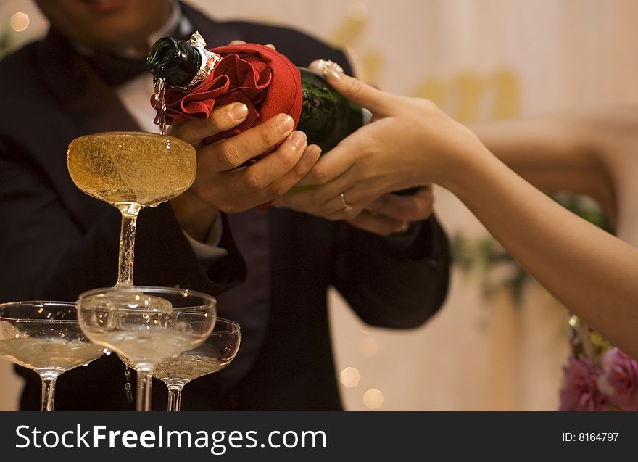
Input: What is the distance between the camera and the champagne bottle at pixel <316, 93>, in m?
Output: About 1.028 m.
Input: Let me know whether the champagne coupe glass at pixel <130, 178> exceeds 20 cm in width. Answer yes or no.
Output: No.
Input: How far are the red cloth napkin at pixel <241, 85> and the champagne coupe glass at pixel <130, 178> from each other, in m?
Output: About 0.124 m.
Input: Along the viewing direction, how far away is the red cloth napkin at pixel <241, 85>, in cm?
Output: About 91.8 cm.
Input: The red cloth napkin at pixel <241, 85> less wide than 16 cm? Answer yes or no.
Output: Yes.
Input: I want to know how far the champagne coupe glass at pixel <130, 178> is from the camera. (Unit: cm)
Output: About 85.2 cm.
